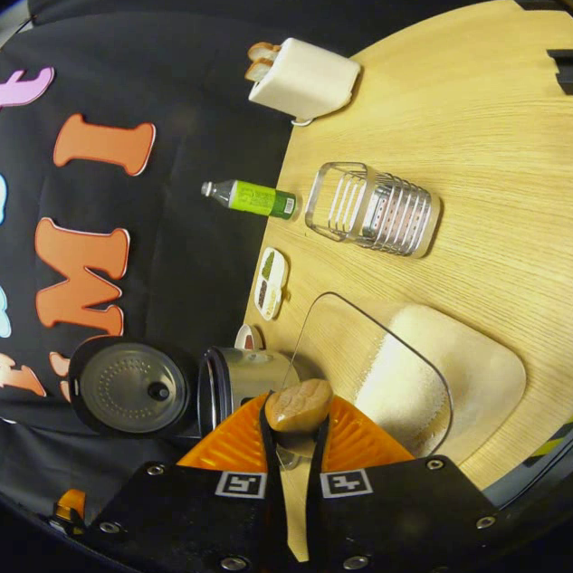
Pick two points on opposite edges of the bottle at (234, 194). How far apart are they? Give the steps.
Actual span: about 19.3 cm
Edge pixels: (201, 188), (295, 206)
Span in the image = sqrt((295 - 201)^2 + (206 - 188)^2) = 96 px
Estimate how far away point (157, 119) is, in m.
0.63
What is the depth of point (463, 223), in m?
0.23
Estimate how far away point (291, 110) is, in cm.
52.5
